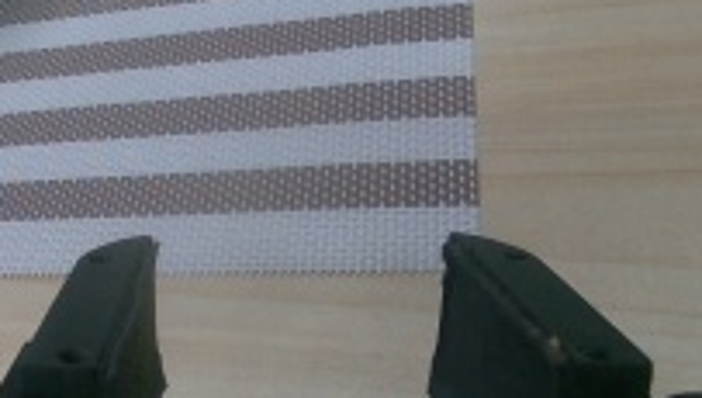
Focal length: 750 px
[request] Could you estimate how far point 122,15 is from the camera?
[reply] Depth: 8.1 inches.
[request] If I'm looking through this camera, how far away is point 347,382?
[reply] The depth is 5.5 inches.
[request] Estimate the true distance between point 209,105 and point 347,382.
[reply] About 3.1 inches.
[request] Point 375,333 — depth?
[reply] Close to 5.7 inches.
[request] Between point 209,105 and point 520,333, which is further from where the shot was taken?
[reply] point 209,105
